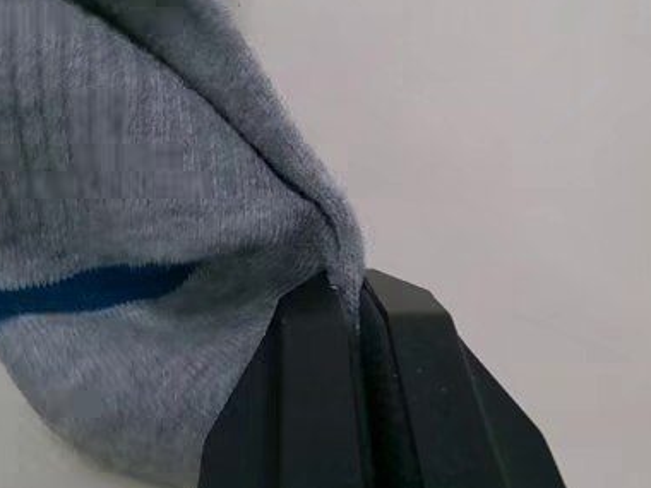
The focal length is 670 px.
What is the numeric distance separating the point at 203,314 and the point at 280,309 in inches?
1.02

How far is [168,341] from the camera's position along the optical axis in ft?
0.329

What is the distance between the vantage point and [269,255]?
9.7 cm

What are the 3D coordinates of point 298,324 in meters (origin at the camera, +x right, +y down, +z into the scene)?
(-0.003, 0.009, 0.075)

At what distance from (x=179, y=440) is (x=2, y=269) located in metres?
0.040

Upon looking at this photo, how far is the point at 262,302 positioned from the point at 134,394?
23 millimetres

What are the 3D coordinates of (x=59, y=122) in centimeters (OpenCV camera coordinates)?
(-4.2, -1.9, 10.2)

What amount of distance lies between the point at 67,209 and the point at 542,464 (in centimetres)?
7.7

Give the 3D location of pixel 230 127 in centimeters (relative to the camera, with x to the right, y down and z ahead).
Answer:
(-1.5, -1.8, 10.2)

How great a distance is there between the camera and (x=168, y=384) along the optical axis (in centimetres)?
9.6

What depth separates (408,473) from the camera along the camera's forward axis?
6.1cm

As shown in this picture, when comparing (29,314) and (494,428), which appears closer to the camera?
(494,428)

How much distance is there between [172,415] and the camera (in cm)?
9.5

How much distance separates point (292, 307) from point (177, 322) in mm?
30

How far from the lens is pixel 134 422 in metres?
0.095

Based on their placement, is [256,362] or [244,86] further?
[244,86]

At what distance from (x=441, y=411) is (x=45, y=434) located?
7.0 cm

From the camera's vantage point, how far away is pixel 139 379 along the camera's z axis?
0.318ft

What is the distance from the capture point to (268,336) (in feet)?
0.256

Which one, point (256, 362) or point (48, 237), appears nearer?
point (256, 362)

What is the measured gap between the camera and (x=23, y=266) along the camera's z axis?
0.340 ft
